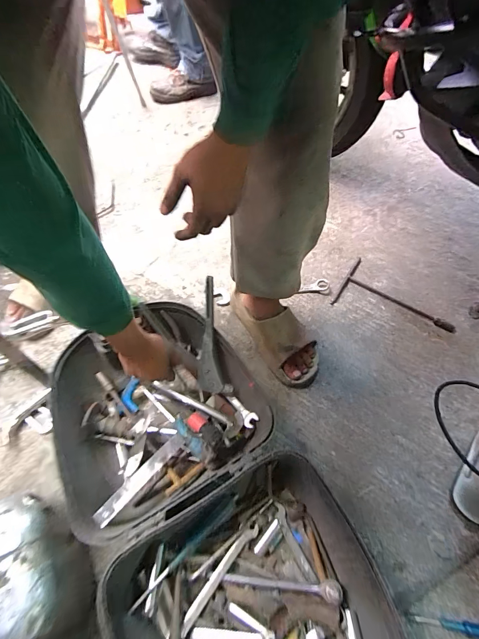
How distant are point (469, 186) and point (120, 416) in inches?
49.59

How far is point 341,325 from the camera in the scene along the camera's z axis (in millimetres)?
863

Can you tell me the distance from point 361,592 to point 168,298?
28.32 inches

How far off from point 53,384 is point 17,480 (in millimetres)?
219

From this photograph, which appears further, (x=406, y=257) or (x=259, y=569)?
(x=406, y=257)

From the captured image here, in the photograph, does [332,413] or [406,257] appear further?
[406,257]

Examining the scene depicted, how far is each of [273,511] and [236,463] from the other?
0.483 ft

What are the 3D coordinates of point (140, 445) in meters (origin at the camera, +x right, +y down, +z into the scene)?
(-0.198, 0.252, 0.678)

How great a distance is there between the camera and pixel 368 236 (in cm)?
102.4

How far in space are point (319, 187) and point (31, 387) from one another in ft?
2.41

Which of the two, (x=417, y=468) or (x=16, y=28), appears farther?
(x=417, y=468)

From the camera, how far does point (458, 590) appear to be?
0.60 m

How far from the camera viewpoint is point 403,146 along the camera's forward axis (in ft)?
4.15

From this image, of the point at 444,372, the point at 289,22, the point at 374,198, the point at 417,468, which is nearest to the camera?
the point at 289,22

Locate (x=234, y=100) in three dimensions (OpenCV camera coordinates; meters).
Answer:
(-0.006, -0.227, 0.352)

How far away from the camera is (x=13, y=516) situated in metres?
0.51

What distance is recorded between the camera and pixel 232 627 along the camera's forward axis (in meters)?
0.53

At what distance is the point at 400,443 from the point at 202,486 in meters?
0.44

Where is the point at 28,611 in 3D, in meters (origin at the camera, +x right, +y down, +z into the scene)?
(-0.278, 0.385, 0.448)

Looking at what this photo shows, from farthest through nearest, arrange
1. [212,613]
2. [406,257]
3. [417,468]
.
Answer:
[406,257] > [417,468] > [212,613]

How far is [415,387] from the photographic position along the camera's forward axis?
77.8 cm

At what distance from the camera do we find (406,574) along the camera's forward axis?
60.1 cm

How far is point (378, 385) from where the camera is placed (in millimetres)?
782
